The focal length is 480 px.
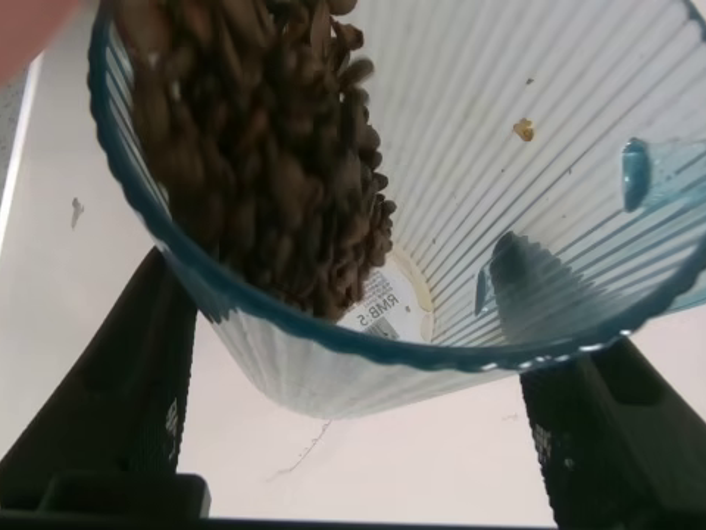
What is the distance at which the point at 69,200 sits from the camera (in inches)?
10.20

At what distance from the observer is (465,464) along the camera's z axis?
0.367 m

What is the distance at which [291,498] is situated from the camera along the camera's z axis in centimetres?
38.3

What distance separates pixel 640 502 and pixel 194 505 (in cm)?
6.3

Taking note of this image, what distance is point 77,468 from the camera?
62 mm

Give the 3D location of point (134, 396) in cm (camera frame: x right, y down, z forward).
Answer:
(-3.5, 2.1, 7.4)

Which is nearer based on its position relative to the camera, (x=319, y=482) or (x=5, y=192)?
(x=5, y=192)

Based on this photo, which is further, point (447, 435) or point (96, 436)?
point (447, 435)

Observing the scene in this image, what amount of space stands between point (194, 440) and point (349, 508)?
139 millimetres

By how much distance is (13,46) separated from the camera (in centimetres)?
9.8

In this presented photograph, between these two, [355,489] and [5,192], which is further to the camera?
[355,489]

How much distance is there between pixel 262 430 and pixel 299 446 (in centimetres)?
3.1

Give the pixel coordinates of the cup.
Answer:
(549, 221)

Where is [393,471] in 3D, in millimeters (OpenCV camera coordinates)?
(31, 159, 369)

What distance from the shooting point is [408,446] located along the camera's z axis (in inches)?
14.11

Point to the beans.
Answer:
(262, 162)

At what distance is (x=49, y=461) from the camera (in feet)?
0.207

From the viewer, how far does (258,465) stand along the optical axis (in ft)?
1.202
